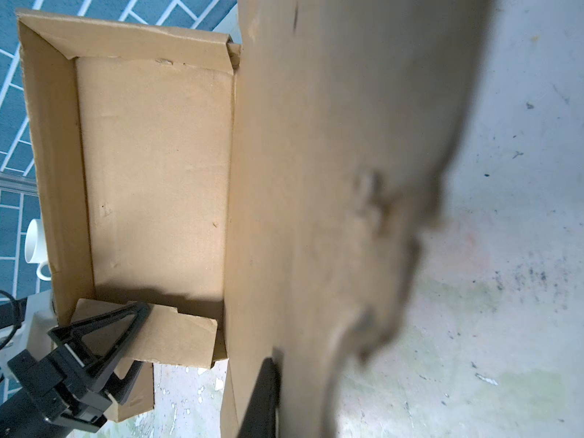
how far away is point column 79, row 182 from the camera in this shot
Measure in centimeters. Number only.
24.3
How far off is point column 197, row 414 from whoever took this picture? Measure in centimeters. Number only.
30.5
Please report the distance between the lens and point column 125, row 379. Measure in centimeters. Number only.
25.0
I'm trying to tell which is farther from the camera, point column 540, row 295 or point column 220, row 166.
point column 220, row 166
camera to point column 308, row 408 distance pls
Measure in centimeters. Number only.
6.9
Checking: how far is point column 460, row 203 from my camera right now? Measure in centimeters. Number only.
19.7
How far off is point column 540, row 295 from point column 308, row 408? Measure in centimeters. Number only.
18.4
